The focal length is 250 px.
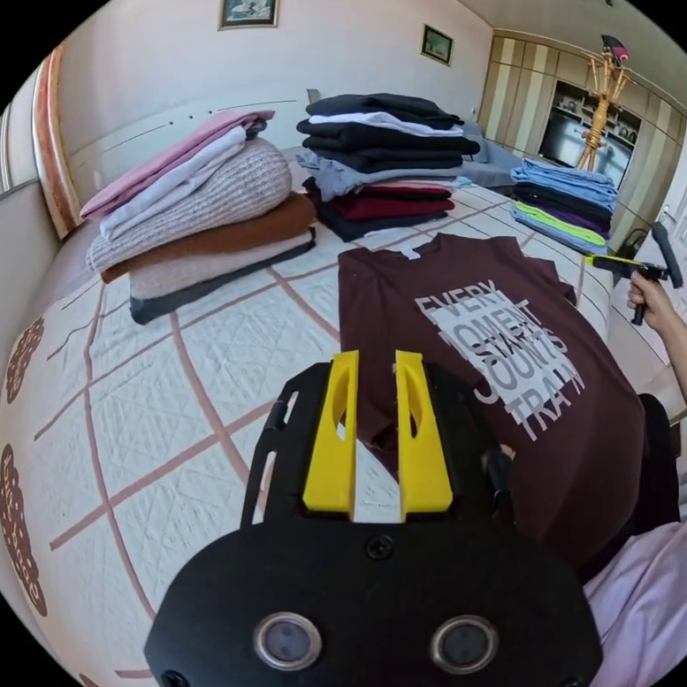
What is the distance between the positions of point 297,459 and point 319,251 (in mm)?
506

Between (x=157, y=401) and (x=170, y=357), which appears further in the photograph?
(x=170, y=357)

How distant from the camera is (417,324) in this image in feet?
1.175

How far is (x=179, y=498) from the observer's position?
211 millimetres

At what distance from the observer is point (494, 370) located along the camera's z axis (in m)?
0.303

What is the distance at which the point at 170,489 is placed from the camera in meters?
0.216

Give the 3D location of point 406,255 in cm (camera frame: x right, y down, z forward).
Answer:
(13.0, -18.7, 50.1)

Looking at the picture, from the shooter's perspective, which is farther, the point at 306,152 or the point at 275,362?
the point at 306,152

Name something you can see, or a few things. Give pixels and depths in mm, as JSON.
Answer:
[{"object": "coffee-brown short sleeve shirt", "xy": [471, 341], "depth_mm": 338}, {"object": "white quilted bed", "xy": [162, 420], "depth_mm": 273}]

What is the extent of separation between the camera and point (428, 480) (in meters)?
0.063

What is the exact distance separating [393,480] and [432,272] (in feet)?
1.249

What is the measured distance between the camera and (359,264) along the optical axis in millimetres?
443

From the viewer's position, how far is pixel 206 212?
0.321 meters

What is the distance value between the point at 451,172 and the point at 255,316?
57.6 centimetres

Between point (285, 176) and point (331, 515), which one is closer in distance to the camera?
point (331, 515)

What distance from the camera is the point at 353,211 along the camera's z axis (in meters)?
0.530

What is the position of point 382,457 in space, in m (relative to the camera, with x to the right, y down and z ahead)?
(0.038, 0.116, 0.235)

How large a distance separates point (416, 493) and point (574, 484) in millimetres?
340
